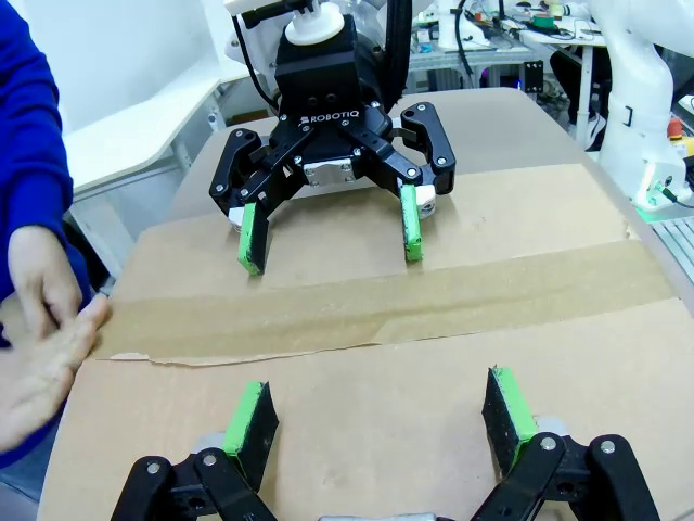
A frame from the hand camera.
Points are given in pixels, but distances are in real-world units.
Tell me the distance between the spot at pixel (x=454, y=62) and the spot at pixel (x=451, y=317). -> About 149.6 centimetres.
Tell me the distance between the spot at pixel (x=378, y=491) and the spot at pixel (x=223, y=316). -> About 12.6 centimetres.
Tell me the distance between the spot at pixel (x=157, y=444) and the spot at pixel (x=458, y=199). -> About 22.3 centimetres.
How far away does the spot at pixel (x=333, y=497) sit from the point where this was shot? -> Roughly 12.8 centimetres from the viewpoint.
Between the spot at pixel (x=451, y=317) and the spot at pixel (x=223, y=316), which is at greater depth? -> Looks like the spot at pixel (x=223, y=316).
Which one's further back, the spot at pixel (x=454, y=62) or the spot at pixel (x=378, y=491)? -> The spot at pixel (x=454, y=62) is further.
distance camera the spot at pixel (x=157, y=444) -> Around 15.4 centimetres.
